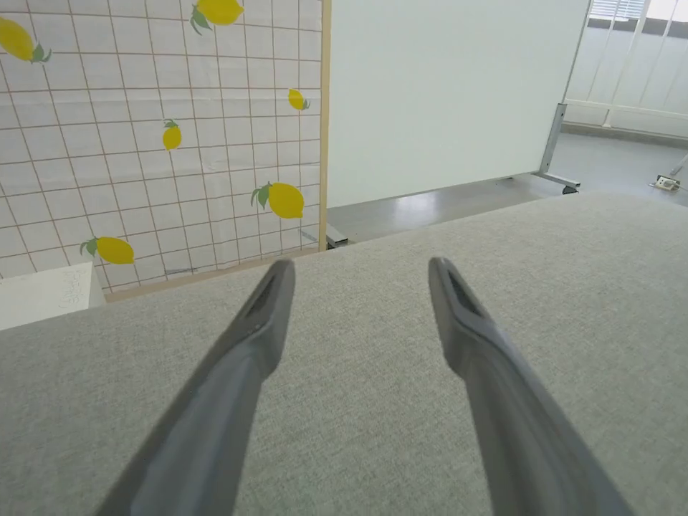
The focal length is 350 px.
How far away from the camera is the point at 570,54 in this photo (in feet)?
4.20

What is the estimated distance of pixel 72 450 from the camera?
0.438 feet

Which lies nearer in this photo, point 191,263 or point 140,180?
point 140,180

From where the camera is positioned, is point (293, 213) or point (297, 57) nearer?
point (297, 57)

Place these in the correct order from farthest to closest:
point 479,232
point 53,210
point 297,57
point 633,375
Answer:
point 297,57 → point 53,210 → point 479,232 → point 633,375

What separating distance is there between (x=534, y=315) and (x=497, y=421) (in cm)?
16.7

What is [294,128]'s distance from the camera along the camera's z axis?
70.9 cm

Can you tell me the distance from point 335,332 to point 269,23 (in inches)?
24.31

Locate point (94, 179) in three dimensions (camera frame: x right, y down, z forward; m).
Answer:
(-0.420, -0.132, 0.578)

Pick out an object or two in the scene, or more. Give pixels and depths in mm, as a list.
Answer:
- white board [449,92]: 1087 mm
- lemon-patterned screen [105,130]: 552 mm

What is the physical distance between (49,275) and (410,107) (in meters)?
0.97

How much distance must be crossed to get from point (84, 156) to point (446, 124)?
1.00 metres

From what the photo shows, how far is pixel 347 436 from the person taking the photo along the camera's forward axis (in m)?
0.14

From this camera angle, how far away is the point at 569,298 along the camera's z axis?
23.4cm

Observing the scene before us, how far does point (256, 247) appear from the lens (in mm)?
798

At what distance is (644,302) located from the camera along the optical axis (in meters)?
0.23

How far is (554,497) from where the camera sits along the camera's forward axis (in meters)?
0.06

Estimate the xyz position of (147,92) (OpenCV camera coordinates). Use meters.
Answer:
(-0.321, -0.271, 0.557)
